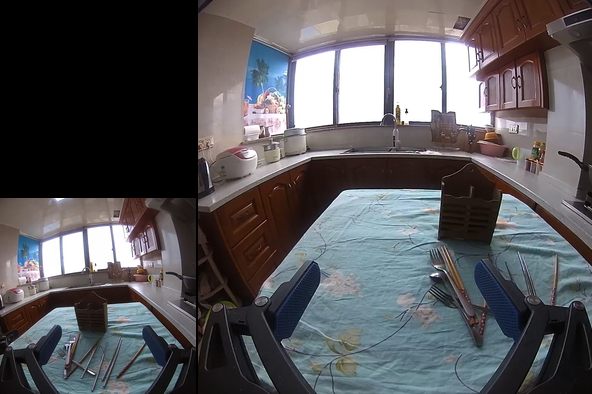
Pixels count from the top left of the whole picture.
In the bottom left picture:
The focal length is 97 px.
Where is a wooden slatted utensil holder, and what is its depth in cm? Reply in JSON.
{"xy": [91, 315], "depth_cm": 43.7}
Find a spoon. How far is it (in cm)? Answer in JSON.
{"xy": [65, 373], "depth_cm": 21.1}
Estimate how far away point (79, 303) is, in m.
0.49
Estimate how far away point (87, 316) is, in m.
0.44
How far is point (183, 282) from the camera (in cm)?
59.5
